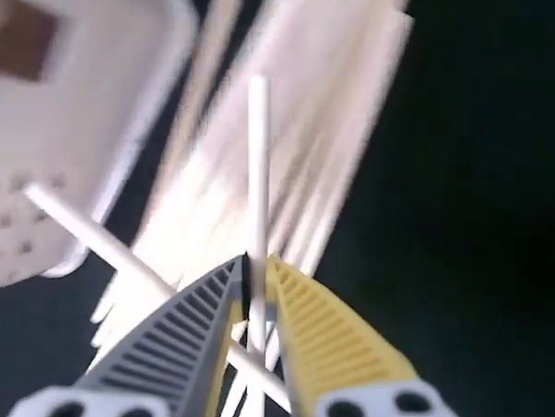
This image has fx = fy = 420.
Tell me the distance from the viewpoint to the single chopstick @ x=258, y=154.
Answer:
The camera is 0.123 metres from the single chopstick @ x=258, y=154.
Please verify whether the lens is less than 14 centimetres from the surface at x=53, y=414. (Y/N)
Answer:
Y
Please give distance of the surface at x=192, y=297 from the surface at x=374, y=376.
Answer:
Roughly 0.050 metres.
